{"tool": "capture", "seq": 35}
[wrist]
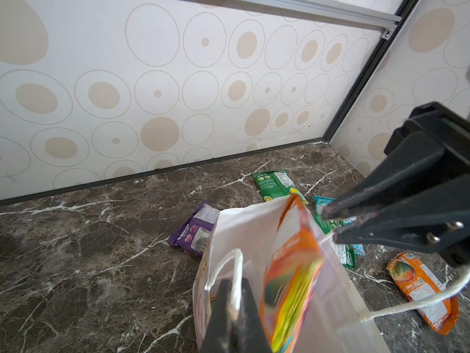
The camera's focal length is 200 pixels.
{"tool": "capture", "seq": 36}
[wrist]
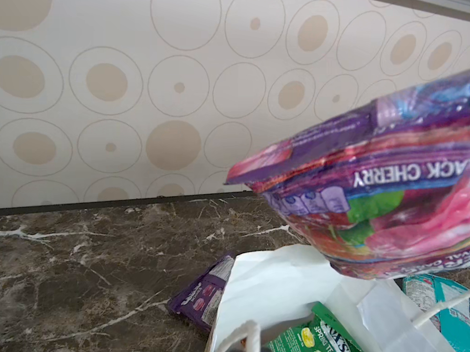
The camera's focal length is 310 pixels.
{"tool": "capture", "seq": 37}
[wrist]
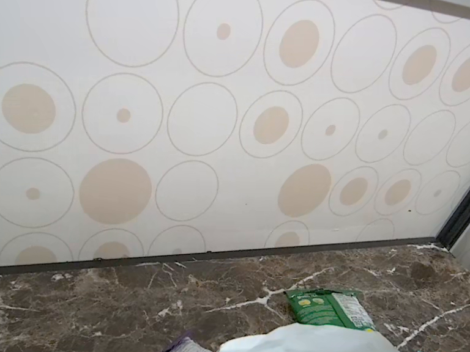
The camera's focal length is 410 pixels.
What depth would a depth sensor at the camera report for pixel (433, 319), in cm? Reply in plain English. 70.0 cm or so.
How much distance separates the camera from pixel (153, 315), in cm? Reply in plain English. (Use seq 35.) The depth is 36.6 cm.
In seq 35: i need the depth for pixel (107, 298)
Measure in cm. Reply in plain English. Depth: 36.8 cm.
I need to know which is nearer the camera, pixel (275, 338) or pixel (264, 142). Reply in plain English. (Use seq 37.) Going with pixel (275, 338).
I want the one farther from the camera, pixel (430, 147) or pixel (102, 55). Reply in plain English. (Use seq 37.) That would be pixel (430, 147).
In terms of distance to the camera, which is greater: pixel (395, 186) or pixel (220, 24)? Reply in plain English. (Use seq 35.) Pixel (220, 24) is further.
